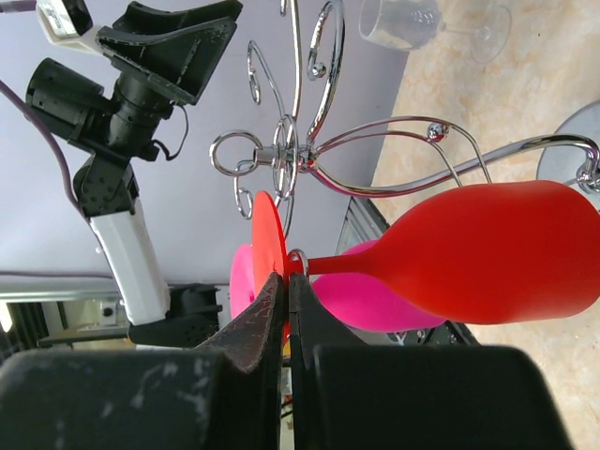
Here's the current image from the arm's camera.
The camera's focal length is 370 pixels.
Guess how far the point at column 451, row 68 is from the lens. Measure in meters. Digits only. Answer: 0.560
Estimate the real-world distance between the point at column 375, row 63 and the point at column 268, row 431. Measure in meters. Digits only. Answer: 0.772
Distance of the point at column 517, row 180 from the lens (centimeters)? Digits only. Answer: 44.4
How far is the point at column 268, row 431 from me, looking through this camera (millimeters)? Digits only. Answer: 63
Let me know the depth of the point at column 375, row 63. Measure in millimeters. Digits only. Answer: 727
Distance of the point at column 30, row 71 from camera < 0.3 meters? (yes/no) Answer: No.
